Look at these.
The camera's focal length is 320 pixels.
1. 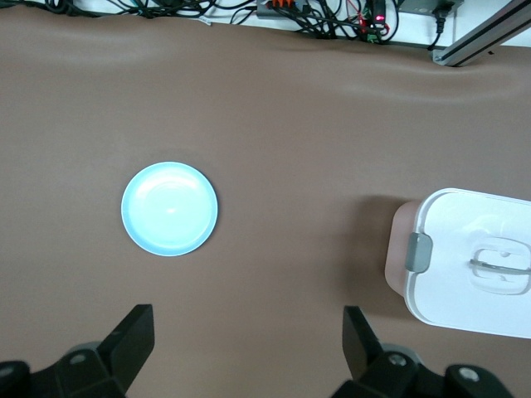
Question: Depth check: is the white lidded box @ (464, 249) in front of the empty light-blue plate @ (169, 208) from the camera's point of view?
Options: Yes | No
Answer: Yes

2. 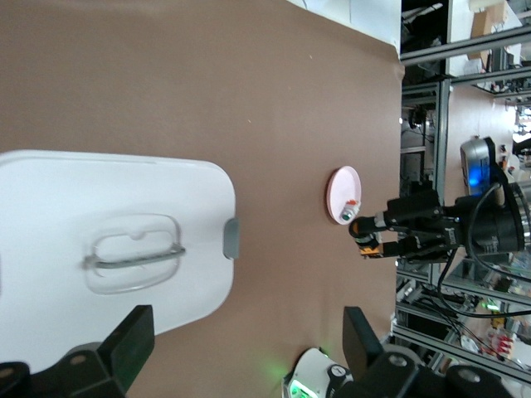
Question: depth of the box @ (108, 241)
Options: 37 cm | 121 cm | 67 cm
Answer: 37 cm

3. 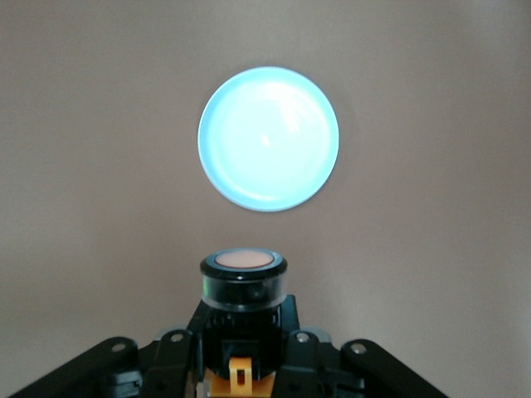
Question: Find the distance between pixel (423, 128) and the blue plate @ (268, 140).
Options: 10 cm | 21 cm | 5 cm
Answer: 21 cm

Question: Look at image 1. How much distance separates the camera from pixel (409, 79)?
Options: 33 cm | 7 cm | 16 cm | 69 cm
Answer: 69 cm

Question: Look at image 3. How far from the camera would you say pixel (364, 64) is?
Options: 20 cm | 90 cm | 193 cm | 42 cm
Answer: 42 cm

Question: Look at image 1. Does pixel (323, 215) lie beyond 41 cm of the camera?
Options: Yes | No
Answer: Yes

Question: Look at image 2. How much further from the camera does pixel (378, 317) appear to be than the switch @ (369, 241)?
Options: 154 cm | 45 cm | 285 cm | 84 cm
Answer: 84 cm

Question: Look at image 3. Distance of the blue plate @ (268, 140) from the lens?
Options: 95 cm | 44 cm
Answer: 44 cm

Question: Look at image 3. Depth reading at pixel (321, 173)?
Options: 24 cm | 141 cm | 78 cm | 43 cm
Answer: 43 cm

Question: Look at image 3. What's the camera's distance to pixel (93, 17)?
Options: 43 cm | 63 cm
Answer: 43 cm

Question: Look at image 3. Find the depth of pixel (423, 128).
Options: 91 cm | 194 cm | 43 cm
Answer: 43 cm

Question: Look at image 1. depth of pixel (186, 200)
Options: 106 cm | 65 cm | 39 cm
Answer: 65 cm

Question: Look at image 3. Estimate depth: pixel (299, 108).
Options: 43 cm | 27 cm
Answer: 43 cm

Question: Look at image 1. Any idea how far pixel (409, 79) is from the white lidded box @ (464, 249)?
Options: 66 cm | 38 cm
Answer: 38 cm

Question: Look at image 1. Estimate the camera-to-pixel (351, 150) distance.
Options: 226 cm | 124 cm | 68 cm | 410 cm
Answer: 68 cm

